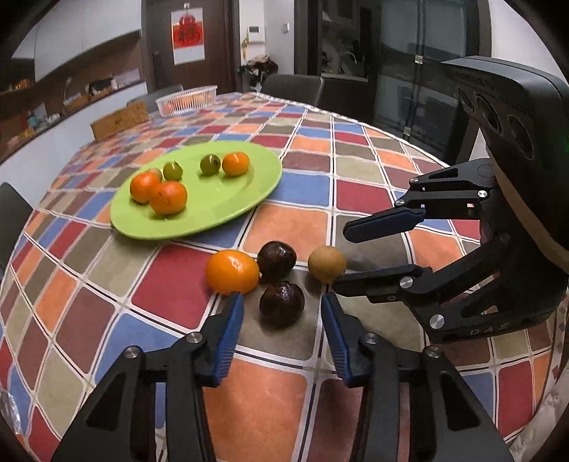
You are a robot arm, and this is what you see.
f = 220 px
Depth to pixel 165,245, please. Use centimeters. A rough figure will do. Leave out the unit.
18
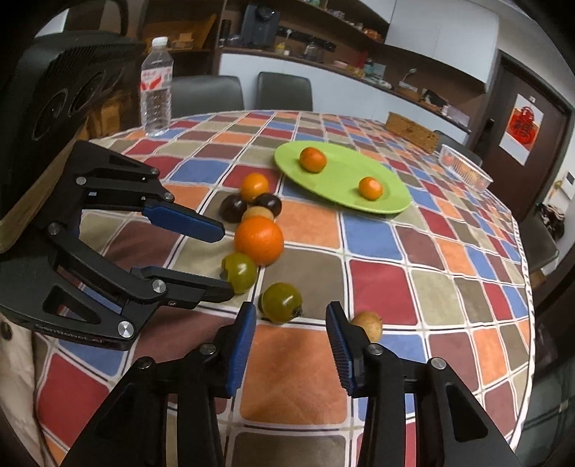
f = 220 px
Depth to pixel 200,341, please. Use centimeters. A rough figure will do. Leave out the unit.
13
